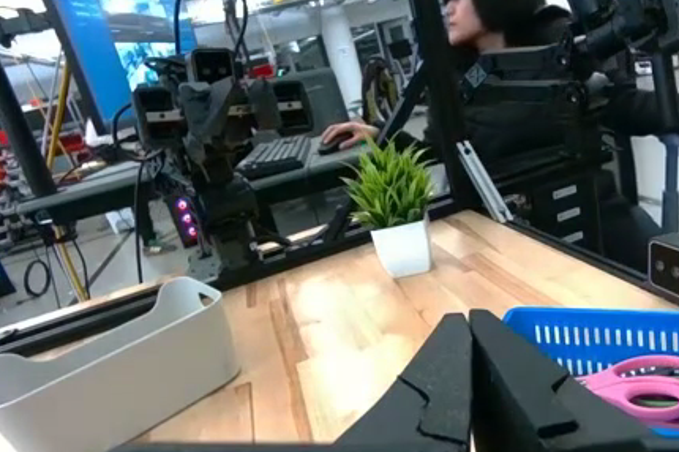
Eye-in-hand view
- Tell me if the small green potted plant is up or down from the white bin at pixel (x=73, y=403) in this photo.
- up
- Imagine the robot picked up the white bin at pixel (x=73, y=403) and placed it at the small green potted plant. Would it have moved the object closer to the camera or farther from the camera?
- farther
- Is the small green potted plant narrower than 10 cm or not? Yes or no?
- yes
- If the robot picked up the pink scissors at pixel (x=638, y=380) and carried it to the small green potted plant, would that object end up farther from the camera or closer to it than where it started?
- farther
- In comparison with the small green potted plant, is the white bin at pixel (x=73, y=403) positioned left or right in the photo?
- left
- Using the pink scissors as the anchor, say whether the white bin at pixel (x=73, y=403) is right or left of it in the image.
- left
- Does the pink scissors need to move down or up in the image so that it reaches the small green potted plant?
- up
